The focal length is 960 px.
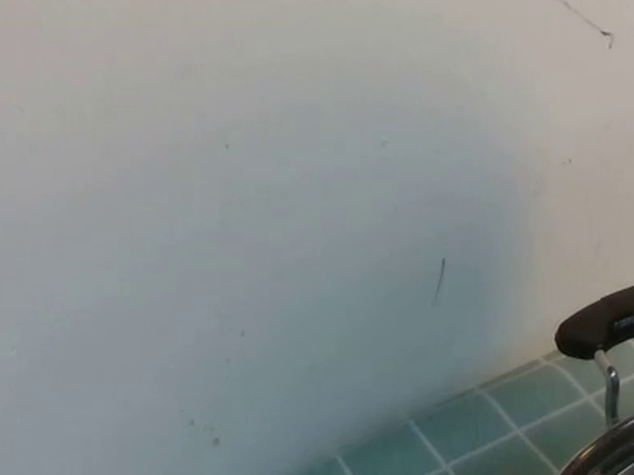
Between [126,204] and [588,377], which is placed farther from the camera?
[588,377]

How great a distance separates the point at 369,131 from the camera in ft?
1.709

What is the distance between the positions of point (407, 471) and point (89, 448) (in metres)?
0.197

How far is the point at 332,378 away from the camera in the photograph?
0.589 m

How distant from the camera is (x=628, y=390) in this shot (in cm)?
62.1

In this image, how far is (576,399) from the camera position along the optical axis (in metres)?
0.619

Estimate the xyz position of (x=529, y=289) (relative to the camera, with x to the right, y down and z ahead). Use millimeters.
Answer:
(140, 35, 631)

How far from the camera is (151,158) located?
473 millimetres

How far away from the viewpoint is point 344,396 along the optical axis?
600 millimetres

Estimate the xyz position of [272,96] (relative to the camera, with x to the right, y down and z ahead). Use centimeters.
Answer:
(-2.2, -7.1, 48.6)

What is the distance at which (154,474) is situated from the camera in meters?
0.561

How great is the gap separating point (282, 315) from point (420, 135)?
5.05 inches

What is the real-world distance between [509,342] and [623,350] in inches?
3.21

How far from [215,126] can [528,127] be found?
0.195m

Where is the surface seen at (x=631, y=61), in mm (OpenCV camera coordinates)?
(185, -104, 577)

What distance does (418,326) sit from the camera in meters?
0.602

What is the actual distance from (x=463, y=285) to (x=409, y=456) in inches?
4.53

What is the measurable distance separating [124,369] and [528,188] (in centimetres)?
26.5

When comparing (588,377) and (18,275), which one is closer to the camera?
(18,275)

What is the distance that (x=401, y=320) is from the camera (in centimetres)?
59.3
